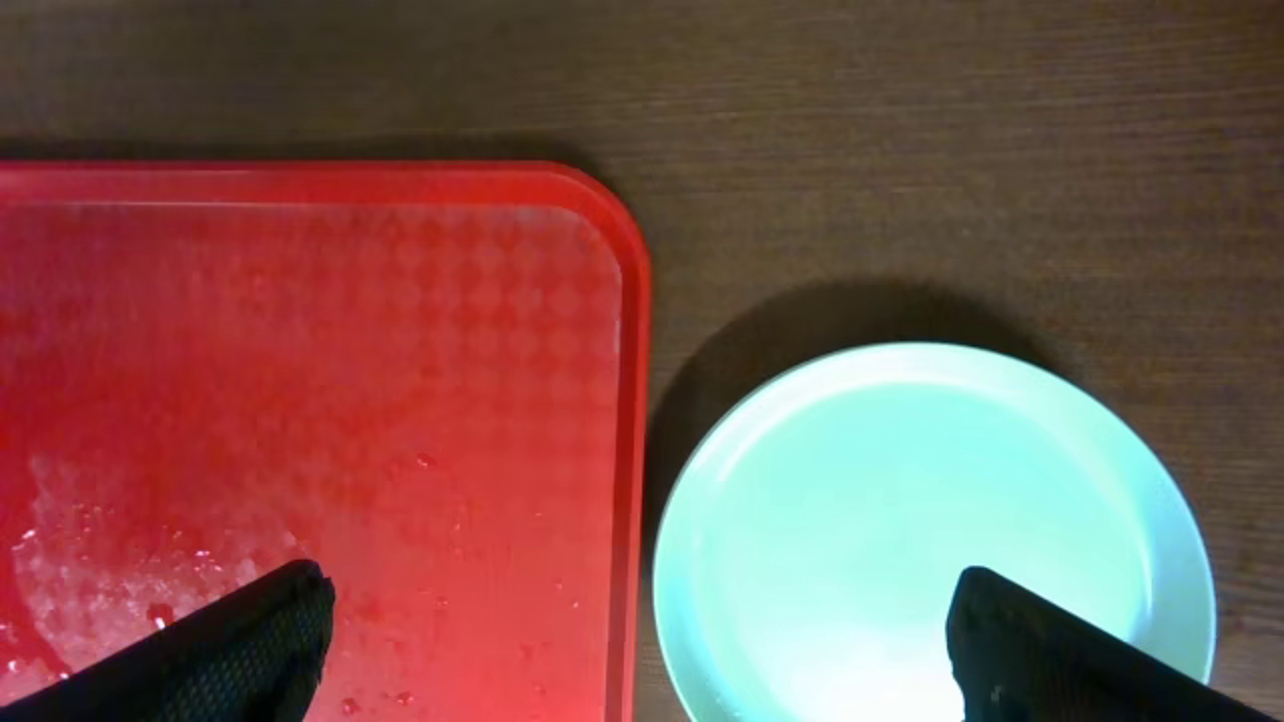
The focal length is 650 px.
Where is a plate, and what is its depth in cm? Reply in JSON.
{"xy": [915, 462], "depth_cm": 24.8}
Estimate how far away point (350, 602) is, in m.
0.298
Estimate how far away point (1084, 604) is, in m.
0.238
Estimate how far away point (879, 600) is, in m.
0.253
